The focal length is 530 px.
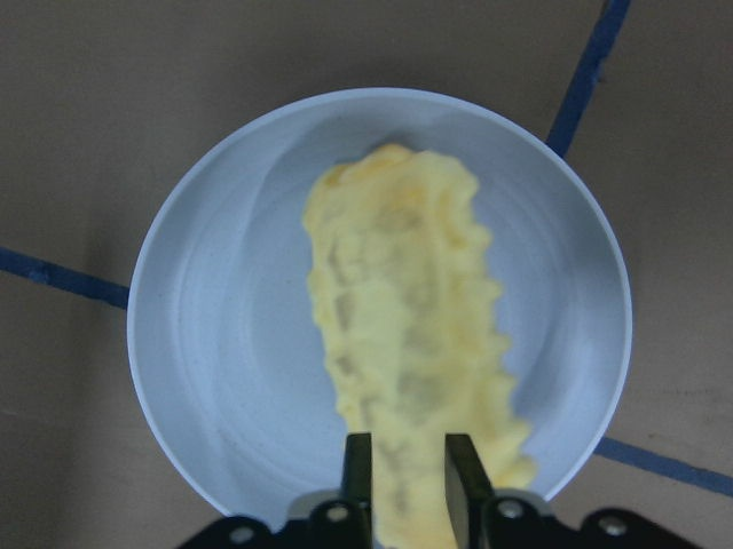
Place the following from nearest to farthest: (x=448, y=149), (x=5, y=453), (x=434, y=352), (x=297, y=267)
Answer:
(x=434, y=352) < (x=448, y=149) < (x=297, y=267) < (x=5, y=453)

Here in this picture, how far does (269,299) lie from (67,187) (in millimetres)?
96

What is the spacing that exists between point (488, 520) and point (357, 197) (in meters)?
0.119

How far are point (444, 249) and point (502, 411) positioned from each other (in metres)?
0.060

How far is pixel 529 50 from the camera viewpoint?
212 millimetres

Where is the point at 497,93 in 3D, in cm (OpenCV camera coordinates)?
(5.2, -7.4, 21.6)

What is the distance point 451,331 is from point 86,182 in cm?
16.2

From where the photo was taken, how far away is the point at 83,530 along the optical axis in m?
0.261

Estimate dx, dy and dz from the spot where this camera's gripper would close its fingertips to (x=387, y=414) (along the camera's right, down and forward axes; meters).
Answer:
(-0.005, -0.009, 0.026)

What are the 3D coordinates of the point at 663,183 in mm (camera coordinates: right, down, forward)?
(125, -39, 225)

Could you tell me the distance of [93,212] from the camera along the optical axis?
22.5 cm

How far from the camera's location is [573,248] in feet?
0.701

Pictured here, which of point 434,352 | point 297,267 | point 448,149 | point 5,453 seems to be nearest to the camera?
point 434,352

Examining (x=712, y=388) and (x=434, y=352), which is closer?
(x=434, y=352)

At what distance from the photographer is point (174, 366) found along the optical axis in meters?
0.224

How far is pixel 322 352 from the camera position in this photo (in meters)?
0.236

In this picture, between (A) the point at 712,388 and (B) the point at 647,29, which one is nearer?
(B) the point at 647,29

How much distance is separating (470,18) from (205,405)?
195 millimetres

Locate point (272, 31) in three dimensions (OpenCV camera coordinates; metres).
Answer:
(-0.038, -0.096, 0.210)

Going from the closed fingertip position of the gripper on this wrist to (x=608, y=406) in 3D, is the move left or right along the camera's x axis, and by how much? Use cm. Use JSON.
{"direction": "right", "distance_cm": 8.5}

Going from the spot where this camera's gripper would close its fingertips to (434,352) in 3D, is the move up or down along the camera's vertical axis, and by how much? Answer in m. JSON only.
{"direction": "up", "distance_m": 0.030}

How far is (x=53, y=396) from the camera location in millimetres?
244

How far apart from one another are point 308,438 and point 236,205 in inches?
4.41

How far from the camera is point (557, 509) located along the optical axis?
260 mm

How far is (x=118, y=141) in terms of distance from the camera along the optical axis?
0.218 meters

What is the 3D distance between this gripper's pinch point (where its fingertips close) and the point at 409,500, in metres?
0.031
